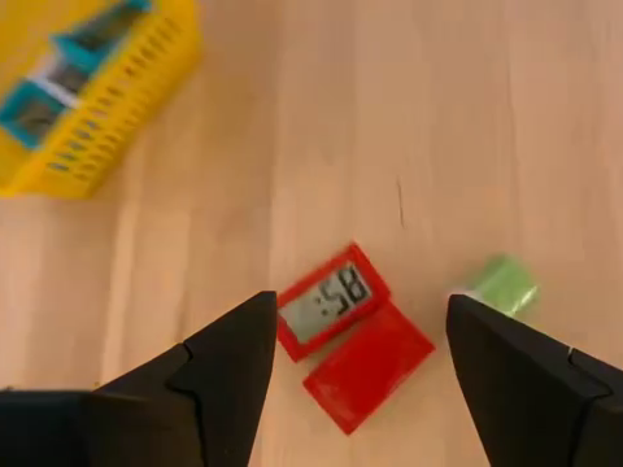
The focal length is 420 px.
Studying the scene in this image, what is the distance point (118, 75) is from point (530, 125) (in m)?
0.227

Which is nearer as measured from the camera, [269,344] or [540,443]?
[540,443]

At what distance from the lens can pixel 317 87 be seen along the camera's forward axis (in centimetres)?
25.6

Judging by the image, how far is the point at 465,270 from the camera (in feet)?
0.738

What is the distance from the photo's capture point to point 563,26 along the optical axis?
0.247m

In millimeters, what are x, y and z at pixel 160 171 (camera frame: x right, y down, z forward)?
(-92, -37, 257)

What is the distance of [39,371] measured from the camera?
240mm

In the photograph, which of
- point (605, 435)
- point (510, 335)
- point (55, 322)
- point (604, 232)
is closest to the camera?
point (605, 435)

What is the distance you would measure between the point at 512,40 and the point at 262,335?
24.8 centimetres

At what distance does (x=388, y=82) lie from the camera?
0.826 feet

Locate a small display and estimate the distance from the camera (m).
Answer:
(329,301), 0.217 m

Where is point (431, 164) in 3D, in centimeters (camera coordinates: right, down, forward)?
(6.9, -4.0, 23.9)

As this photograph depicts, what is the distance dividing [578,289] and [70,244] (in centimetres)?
28.8

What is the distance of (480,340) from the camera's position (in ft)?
0.281

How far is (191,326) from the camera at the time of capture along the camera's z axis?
236 mm

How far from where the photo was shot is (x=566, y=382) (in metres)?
0.061

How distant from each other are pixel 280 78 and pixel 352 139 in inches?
2.37

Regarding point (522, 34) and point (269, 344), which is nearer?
point (269, 344)
